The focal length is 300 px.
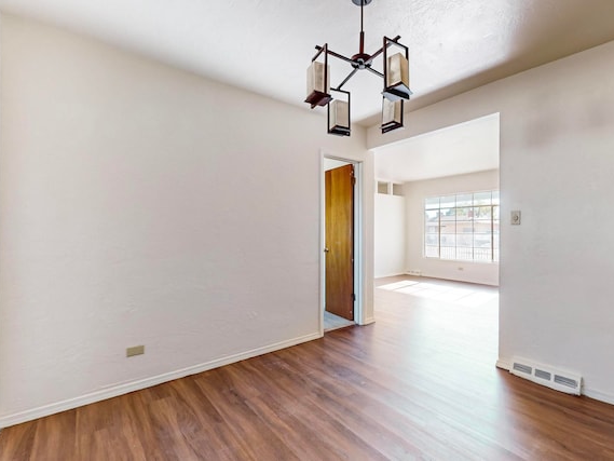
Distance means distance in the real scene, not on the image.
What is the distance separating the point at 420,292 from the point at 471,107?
13.4 feet

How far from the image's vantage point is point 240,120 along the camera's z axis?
293cm

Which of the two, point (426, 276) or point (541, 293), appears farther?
point (426, 276)

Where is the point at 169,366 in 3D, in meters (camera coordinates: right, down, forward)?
(-1.17, 1.16, 2.57)

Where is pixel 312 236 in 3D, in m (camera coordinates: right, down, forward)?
(0.07, 0.08, 3.45)

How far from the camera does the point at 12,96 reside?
1988 mm

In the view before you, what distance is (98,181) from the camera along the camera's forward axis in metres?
2.25

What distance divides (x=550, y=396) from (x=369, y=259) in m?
2.23

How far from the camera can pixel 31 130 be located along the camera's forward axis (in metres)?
2.04

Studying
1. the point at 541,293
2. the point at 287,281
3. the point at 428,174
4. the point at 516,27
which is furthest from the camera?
the point at 428,174

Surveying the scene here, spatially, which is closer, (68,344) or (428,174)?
(68,344)

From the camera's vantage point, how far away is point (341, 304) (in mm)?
4300

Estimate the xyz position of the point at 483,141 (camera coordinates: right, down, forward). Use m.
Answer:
(2.81, -1.40, 4.62)

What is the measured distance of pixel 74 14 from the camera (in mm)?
1977

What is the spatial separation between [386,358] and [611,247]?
2025 millimetres

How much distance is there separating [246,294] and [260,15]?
230cm

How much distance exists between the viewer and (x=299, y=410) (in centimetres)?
210

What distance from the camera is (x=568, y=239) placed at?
2.35m

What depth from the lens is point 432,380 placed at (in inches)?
97.8

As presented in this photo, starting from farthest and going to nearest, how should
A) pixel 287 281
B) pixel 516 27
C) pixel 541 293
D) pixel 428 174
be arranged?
pixel 428 174 > pixel 287 281 > pixel 541 293 > pixel 516 27

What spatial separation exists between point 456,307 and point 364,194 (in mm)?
2637

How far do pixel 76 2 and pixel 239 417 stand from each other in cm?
285

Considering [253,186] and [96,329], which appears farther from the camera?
[253,186]
